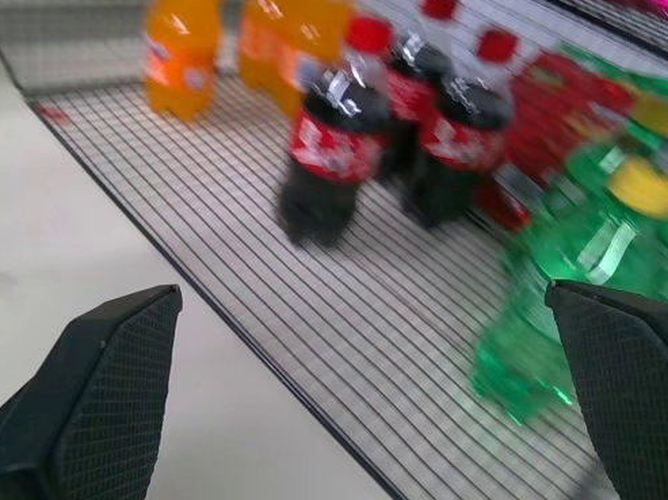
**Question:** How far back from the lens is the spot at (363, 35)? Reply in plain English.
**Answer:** Somewhere near 13.2 inches.

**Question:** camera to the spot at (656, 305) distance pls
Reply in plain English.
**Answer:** 3.1 inches from the camera.

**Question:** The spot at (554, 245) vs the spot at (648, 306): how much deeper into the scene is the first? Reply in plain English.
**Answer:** 7.7 inches more distance.

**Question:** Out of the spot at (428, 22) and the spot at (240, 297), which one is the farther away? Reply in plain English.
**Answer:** I'd go with the spot at (428, 22).

